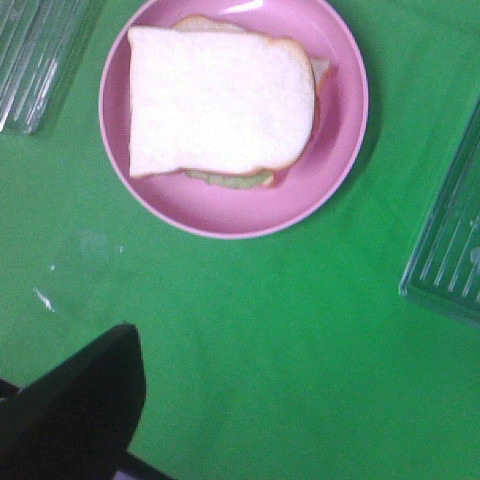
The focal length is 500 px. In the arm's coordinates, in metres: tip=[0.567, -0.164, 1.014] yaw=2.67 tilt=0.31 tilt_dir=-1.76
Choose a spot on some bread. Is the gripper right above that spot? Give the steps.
Bread: at (222, 100)
Where the gripper would land: (334, 238)
Offset right in the picture ≈ -0.078 m
Offset up in the picture ≈ 0.100 m
Picture right, in the arm's axes = (cos(yaw), sin(yaw)) = (cos(2.67), sin(2.67)) = (-0.891, 0.454)
Picture up, in the arm's axes = (-sin(yaw), cos(yaw)) = (-0.454, -0.891)
Move = offset right × picture right + offset up × picture up = -0.078 × (-0.891, 0.454) + 0.100 × (-0.454, -0.891) = (0.024, -0.125) m
Goal = tip + move = (0.567, -0.164) + (0.024, -0.125) = (0.591, -0.289) m
Length of the move = √(0.024² + (-0.125)²) = 0.127 m
Lined up (within 0.02 m)? 0.127 ≥ 0.02, so no
